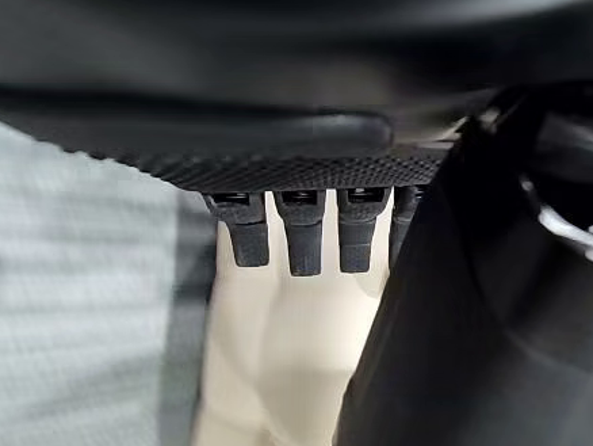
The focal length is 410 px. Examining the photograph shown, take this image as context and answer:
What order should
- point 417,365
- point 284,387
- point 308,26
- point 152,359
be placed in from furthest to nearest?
point 152,359
point 284,387
point 417,365
point 308,26

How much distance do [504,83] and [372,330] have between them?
0.193 ft

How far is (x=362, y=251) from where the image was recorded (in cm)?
16.7

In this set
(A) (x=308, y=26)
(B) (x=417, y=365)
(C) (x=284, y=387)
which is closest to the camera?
(A) (x=308, y=26)

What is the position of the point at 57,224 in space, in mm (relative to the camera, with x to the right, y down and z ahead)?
(-328, 2, 599)

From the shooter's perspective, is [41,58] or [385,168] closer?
[41,58]

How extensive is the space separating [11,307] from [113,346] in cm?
15.1

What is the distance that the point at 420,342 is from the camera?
70 millimetres

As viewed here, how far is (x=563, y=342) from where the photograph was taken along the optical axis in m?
0.050

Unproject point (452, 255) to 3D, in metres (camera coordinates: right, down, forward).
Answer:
(0.024, 0.005, 0.062)

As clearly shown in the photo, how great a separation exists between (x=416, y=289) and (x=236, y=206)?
0.265ft

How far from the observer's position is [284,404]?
0.527 m

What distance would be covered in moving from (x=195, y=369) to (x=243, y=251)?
0.668 m

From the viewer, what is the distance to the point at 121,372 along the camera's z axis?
684mm

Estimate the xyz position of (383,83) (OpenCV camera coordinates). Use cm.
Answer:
(1.2, -1.9, 5.5)

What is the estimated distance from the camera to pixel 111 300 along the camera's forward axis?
2.154 ft

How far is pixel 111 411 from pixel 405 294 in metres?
0.743

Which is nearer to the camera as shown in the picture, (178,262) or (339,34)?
(339,34)

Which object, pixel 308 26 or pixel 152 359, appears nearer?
pixel 308 26

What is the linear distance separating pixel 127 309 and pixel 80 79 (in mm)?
680

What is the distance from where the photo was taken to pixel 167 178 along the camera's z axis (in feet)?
0.303

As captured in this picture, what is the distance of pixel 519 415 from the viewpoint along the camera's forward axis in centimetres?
5.6

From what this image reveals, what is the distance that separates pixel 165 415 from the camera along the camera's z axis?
740mm
